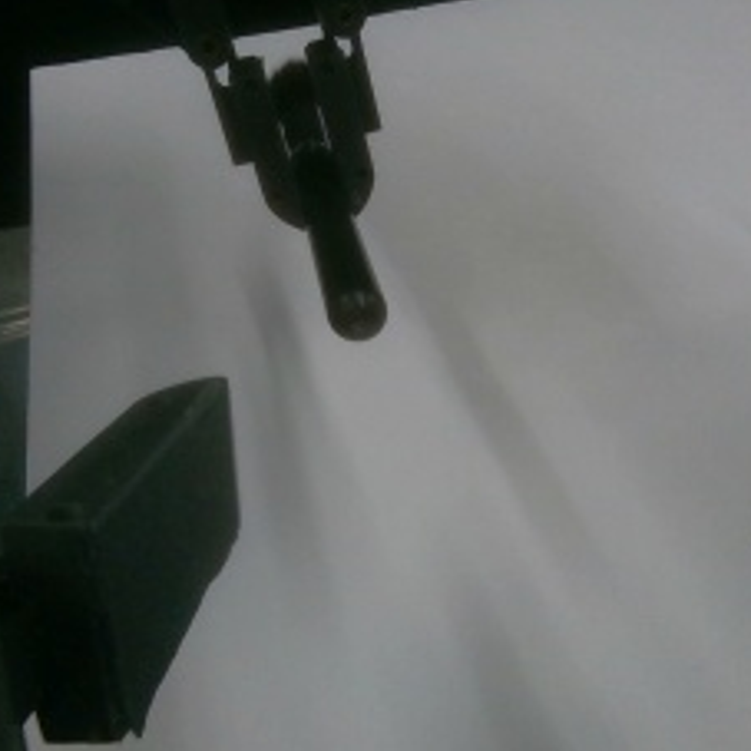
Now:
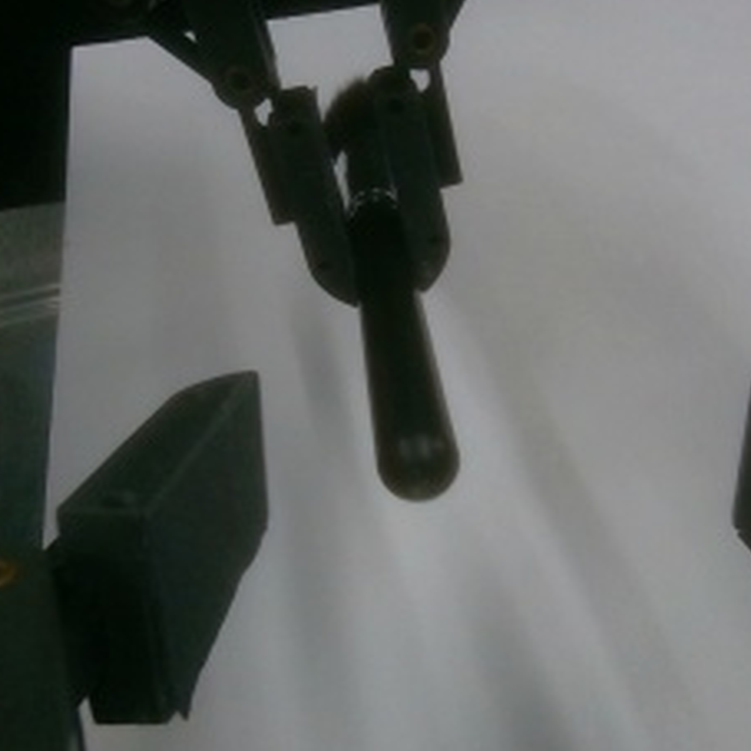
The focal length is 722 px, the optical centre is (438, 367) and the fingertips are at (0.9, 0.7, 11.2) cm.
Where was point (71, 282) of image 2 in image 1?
[40, 283]
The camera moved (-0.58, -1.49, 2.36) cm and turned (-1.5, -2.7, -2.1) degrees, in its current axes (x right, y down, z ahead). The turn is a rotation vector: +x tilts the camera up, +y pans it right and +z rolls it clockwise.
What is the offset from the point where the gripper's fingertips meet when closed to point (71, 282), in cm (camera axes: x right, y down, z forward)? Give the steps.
In image 1: (40, 283)
Lens distortion: small
With the camera's turn undone = (40, 283) rotated by (1.5, 2.7, 2.1) degrees = (86, 252)
Shift in y = 252 - 282 = -30 px
Pixels from centre = 252 - 367 = -115 px
Depth = (focal length × move down - pixels from centre × move ahead) / shift = (722 × (-1.49) - (-115) × 2.36) / (-30) = (-1075.78 - (-271.4)) / (-30) = -804.38 / (-30) = 26.8 cm
Right of the camera = (x - centre x) × depth / focal length = (71 - 438) × 26.8 / 722 = -13.6 cm
Down from the camera = (y - centre y) × depth / focal length = (282 - 367) × 26.8 / 722 = -3.2 cm
Offset = (right, down, depth) - fingertips = (-13.6, -3.2, 26.8) - (0.9, 0.7, 11.2) = (-14.5, -3.9, 15.6) cm
Between the fingers? no
